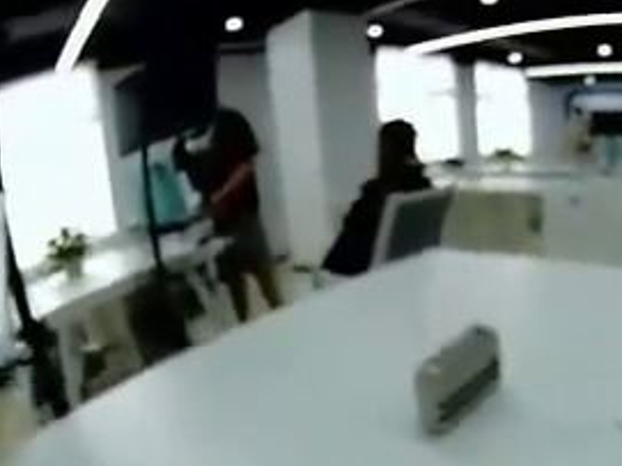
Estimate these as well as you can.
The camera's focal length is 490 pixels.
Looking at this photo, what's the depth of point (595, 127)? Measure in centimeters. 426.6
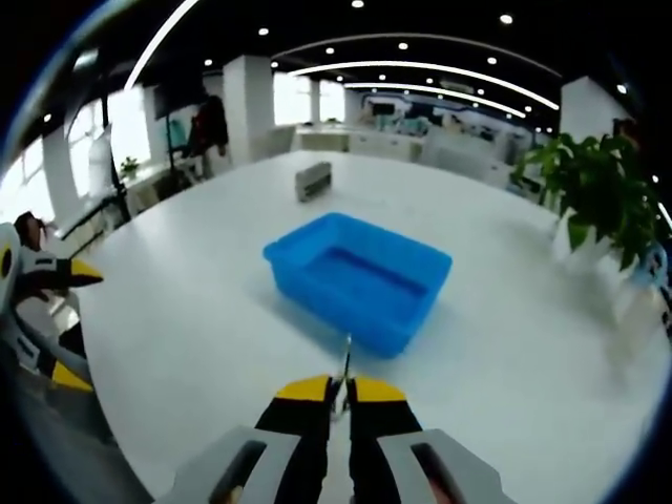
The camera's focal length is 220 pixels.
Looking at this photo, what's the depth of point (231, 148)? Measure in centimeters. 325.6
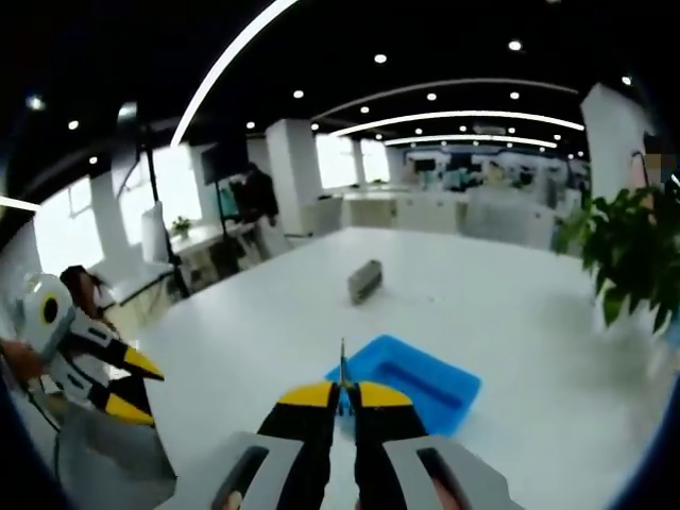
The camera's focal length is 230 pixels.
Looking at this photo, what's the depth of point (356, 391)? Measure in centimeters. 9.2
